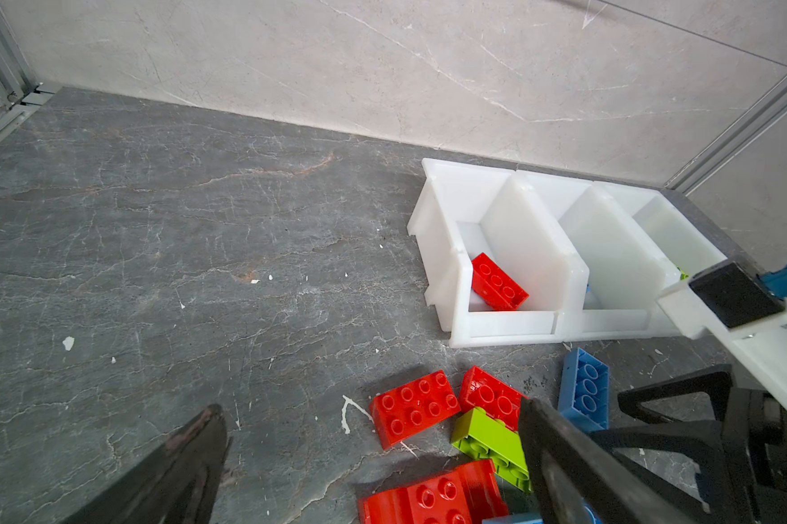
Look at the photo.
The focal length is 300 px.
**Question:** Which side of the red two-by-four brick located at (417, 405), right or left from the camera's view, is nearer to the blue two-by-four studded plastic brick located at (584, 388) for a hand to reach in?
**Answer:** right

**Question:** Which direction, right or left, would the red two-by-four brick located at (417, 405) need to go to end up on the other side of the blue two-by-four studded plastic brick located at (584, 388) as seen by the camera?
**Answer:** right

